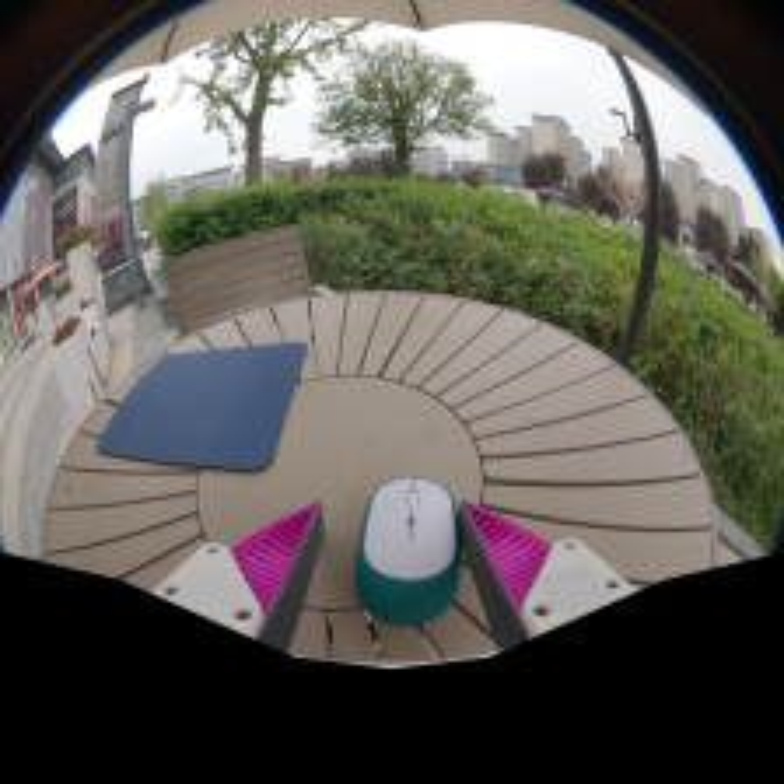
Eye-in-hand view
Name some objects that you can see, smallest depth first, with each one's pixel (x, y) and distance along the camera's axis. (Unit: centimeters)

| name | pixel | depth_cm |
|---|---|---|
| dark blue mouse pad | [208, 407] | 28.6 |
| brown wooden chair | [215, 281] | 79.7 |

